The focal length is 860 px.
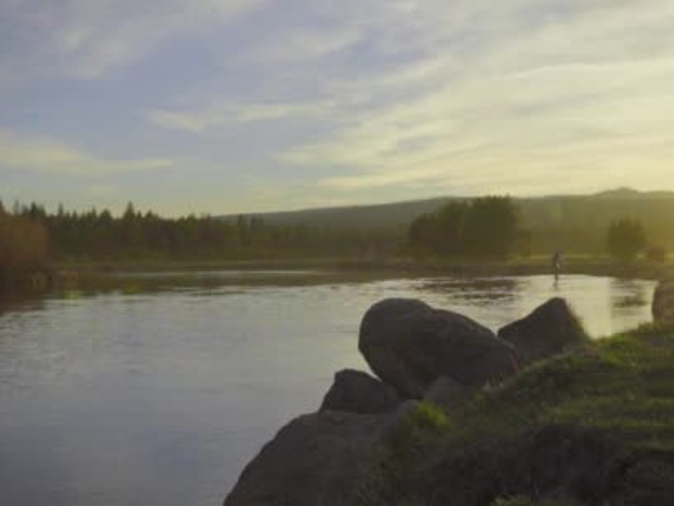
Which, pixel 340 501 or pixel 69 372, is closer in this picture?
pixel 340 501

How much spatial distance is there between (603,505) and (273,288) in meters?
66.7

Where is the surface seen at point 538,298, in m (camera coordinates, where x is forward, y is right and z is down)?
(54.75, 12.87, 2.93)

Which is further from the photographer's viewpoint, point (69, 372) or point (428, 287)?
point (428, 287)

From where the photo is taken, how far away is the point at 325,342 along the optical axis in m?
34.4

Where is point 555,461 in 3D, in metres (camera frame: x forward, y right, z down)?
(9.59, 2.44, 2.34)

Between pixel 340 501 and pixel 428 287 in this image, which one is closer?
pixel 340 501

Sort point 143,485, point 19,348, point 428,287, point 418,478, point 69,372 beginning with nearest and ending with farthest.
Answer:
point 418,478 → point 143,485 → point 69,372 → point 19,348 → point 428,287

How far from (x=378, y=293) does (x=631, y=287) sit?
2031 cm

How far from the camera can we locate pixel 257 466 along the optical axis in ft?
41.3

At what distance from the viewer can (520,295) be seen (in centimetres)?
5895

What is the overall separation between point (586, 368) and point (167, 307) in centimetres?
4286

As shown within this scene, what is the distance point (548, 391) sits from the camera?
1275 cm

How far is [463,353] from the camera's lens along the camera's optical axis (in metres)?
18.0

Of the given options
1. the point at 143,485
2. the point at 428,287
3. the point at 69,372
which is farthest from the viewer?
the point at 428,287

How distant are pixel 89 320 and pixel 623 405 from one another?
3882 centimetres

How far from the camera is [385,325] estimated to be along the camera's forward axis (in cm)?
1922

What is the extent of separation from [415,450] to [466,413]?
141 centimetres

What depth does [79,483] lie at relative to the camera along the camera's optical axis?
15.2 meters

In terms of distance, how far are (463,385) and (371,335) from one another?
2841mm

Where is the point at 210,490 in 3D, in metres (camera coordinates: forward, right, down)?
(14.62, -2.14, 4.01)

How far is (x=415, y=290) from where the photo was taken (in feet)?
219

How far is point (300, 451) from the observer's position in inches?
496
